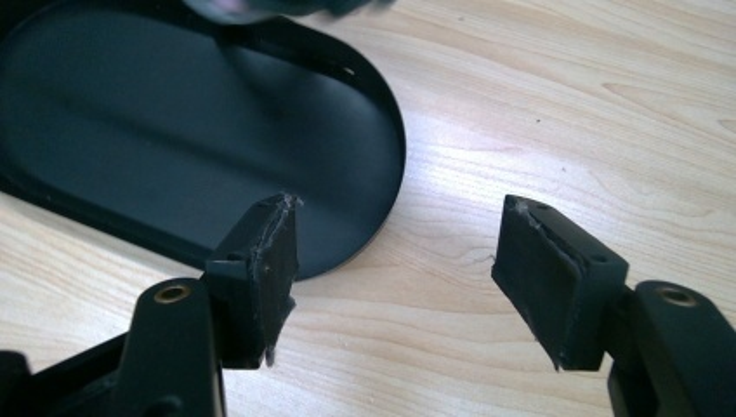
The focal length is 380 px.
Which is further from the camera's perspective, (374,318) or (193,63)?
(193,63)

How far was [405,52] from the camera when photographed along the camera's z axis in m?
0.26

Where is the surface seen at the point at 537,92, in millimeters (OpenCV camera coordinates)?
(113, -77, 249)

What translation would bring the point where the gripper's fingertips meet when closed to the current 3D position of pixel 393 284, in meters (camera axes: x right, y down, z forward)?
(0.007, 0.037, 0.115)

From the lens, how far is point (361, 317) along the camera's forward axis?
22.5cm

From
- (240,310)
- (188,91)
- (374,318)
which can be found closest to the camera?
(240,310)

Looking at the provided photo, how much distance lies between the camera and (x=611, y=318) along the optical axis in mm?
70

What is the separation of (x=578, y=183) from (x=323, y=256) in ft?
0.55

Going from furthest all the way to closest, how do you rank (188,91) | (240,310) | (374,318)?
1. (188,91)
2. (374,318)
3. (240,310)

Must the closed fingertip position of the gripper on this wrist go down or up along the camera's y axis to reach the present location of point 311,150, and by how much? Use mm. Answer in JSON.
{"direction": "up", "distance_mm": 46}

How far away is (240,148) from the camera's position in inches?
9.53

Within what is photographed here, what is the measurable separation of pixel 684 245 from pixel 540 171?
9.6 centimetres

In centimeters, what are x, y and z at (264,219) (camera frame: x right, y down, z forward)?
(-2.4, 0.2, 8.7)

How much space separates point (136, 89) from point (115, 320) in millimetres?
150

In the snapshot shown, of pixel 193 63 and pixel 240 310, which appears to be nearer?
pixel 240 310

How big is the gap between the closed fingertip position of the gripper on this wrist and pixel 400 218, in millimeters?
122

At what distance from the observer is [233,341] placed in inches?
2.92

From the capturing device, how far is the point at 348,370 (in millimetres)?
220

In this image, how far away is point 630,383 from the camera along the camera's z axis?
0.07 m

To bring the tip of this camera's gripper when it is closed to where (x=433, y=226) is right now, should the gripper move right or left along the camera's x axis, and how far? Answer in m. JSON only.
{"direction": "right", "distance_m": 0.032}

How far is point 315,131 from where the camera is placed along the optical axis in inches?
9.58

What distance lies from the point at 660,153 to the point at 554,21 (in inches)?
4.42

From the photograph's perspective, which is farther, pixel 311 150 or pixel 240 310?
pixel 311 150

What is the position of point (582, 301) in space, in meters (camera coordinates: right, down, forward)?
(0.041, 0.018, 0.071)

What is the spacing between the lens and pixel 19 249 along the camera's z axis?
0.781 feet

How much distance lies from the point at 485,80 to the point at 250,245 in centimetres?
22.3

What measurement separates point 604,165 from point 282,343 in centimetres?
22.9
